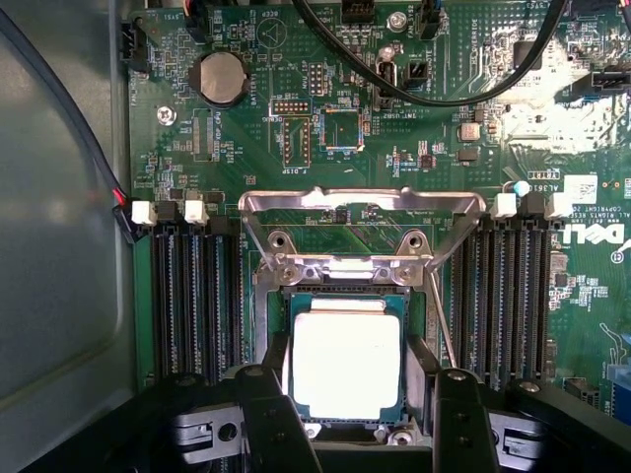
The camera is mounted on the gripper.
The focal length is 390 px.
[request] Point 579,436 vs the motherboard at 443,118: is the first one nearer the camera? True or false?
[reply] true
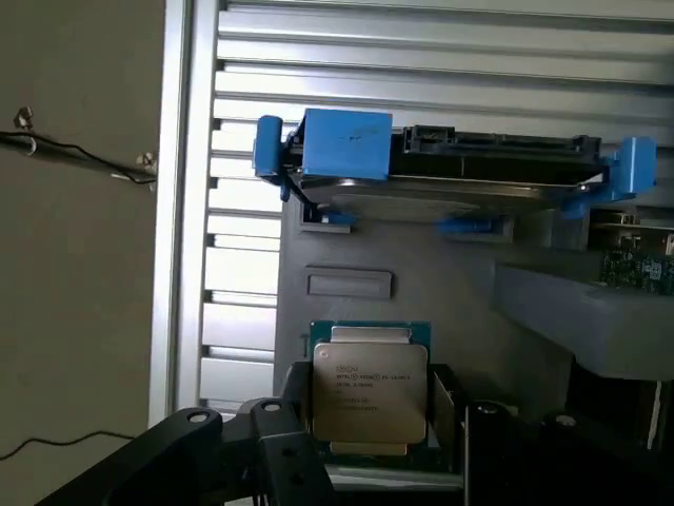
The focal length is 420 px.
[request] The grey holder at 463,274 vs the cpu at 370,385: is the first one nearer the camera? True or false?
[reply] false
